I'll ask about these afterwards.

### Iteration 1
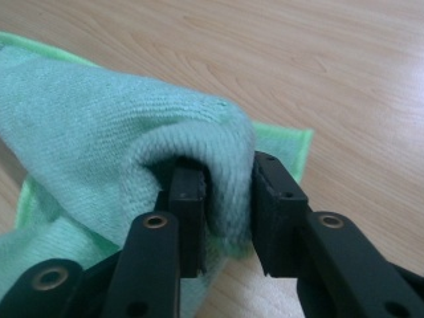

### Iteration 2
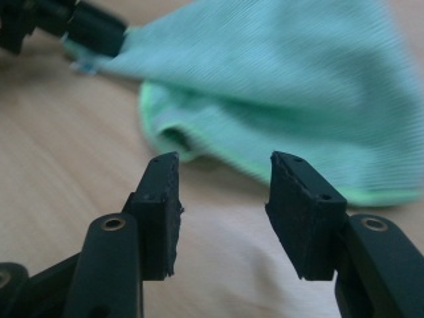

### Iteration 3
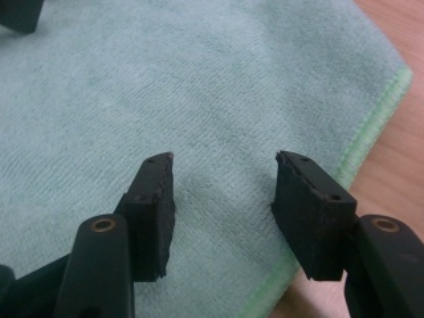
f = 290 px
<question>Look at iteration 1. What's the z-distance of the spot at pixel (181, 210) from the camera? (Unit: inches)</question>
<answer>Around 2.7 in</answer>
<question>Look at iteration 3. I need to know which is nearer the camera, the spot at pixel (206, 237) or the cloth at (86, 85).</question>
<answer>The spot at pixel (206, 237)</answer>
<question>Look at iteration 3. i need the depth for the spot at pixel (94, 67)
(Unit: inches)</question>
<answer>Around 5.5 in</answer>
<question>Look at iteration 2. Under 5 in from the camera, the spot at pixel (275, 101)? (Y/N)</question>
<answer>N</answer>
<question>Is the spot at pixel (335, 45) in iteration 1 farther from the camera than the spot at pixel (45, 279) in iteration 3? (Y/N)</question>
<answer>Y</answer>
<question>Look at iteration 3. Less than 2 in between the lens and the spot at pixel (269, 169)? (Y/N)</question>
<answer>N</answer>
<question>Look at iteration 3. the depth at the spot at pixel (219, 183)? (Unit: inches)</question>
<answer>Around 3.8 in</answer>
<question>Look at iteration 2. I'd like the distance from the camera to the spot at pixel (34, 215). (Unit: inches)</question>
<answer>Around 6.0 in</answer>
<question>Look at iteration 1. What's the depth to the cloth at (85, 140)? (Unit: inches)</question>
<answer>Around 3.9 in</answer>
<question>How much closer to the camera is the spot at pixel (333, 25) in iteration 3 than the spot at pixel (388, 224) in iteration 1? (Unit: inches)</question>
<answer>1.4 in</answer>
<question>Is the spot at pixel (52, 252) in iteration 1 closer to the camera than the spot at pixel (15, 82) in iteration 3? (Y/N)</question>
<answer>Y</answer>
